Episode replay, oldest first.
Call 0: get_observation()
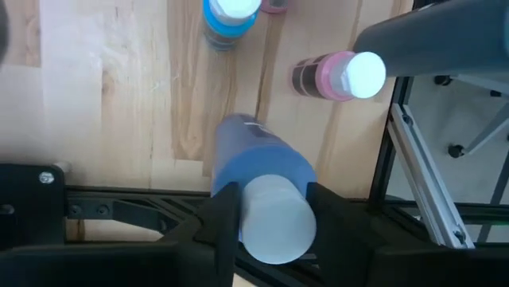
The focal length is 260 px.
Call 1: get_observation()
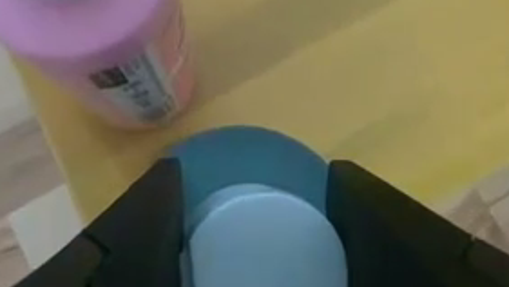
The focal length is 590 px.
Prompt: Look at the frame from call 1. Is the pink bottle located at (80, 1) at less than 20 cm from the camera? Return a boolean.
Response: true

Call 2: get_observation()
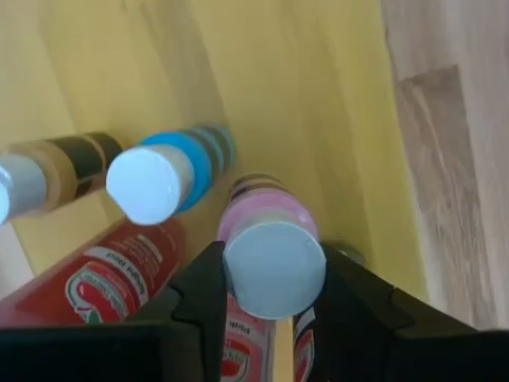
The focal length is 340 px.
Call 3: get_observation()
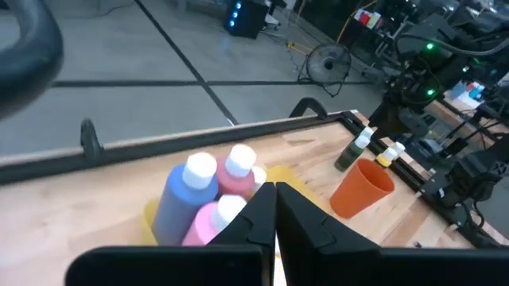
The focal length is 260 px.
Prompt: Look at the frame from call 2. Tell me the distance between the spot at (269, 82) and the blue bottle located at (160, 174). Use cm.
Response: 11.1 cm

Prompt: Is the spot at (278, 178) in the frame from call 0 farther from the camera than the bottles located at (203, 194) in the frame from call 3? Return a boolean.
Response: false

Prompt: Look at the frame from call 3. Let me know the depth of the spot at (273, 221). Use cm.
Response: 7.1 cm

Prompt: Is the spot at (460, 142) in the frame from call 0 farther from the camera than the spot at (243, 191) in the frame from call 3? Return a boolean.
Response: true

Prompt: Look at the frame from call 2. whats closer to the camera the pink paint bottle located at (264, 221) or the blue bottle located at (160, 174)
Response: the pink paint bottle

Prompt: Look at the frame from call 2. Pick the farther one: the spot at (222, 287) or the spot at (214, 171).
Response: the spot at (214, 171)

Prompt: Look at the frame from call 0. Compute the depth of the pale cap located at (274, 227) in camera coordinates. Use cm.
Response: 9.1 cm

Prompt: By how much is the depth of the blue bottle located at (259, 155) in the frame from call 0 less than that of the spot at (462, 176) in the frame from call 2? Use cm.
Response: 8.7 cm

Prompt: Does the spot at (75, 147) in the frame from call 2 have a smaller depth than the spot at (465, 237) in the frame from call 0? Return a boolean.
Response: true

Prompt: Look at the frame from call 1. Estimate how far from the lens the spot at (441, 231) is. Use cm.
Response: 8.0 cm

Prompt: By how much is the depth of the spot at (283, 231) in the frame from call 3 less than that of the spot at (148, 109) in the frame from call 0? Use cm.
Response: 13.4 cm

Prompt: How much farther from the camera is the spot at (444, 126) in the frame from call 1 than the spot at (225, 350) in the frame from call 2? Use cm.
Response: 12.9 cm

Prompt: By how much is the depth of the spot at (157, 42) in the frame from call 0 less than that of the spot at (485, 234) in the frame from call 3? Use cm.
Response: 45.0 cm

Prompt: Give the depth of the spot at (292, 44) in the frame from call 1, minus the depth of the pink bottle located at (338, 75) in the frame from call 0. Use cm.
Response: 11.1 cm

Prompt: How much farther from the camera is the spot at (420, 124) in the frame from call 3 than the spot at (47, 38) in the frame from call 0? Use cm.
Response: 25.5 cm

